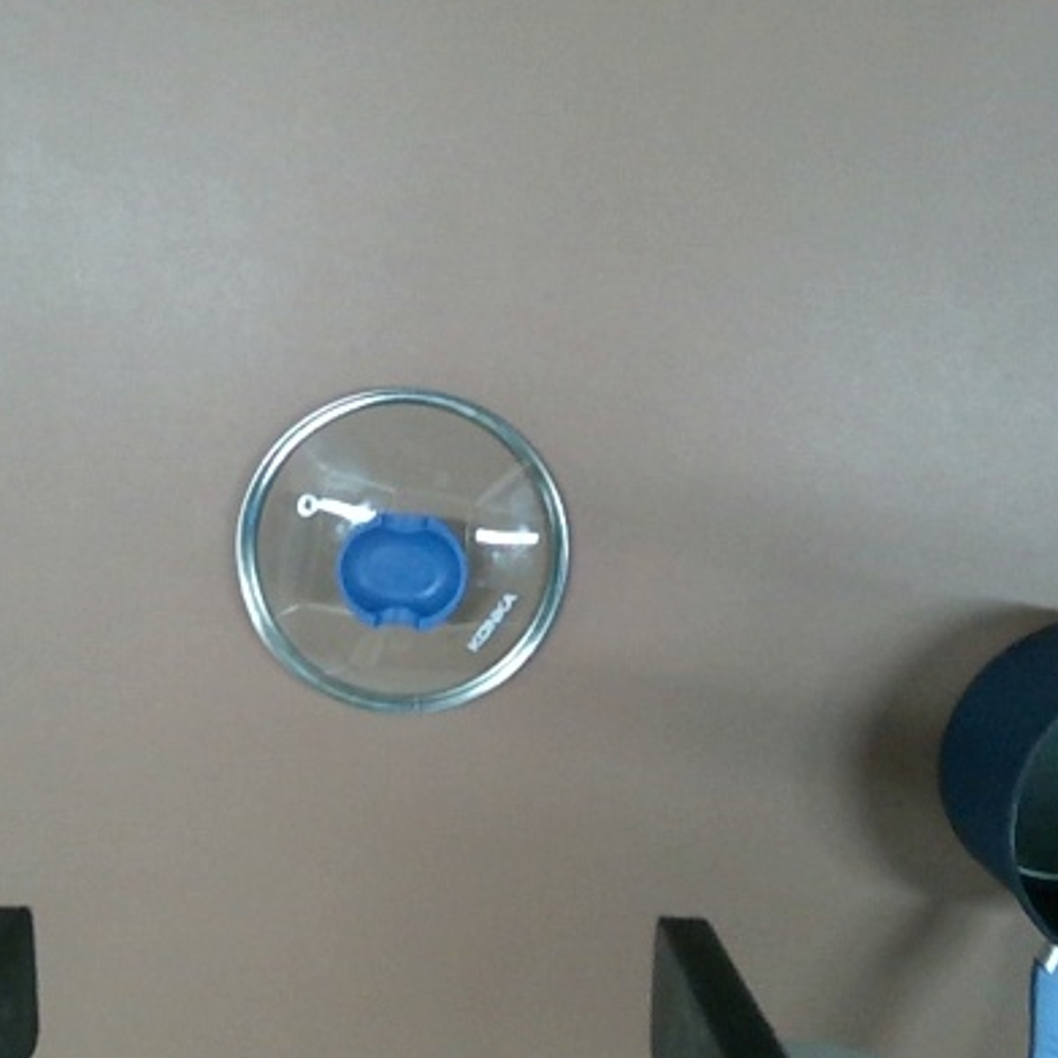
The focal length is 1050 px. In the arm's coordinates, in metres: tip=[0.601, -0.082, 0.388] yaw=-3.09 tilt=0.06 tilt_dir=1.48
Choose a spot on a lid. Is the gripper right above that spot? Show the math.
Lid: pixel (407, 553)
Going straight down, the gripper lands at: (396, 603)
Offset right in the image ≈ 0.005 m
Offset up in the image ≈ 0.024 m
Image right, in the arm's axes = (cos(yaw), sin(yaw)) = (cos(-3.09), sin(-3.09)) = (-0.999, -0.052)
Image up, in the arm's axes = (-sin(yaw), cos(yaw)) = (0.052, -0.999)
Move = offset right × image right + offset up × image up = 0.005 × (-0.999, -0.052) + 0.024 × (0.052, -0.999) = (-0.004, -0.024) m
Goal = tip + move = (0.601, -0.082) + (-0.004, -0.024) = (0.597, -0.106) m
Distance to move = √((-0.004)² + (-0.024)²) = 0.024 m
Lined up (within 0.02 m)? 0.024 ≥ 0.02, so no
